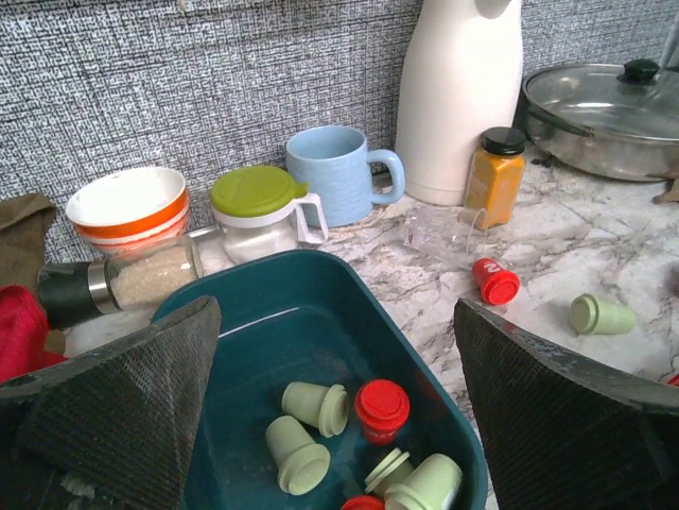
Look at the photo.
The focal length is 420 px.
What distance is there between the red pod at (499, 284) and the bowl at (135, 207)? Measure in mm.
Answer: 389 mm
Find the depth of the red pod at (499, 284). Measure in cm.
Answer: 37.5 cm
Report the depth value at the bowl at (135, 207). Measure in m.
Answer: 0.459 m
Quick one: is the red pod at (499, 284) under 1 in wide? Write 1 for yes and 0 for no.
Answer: 0
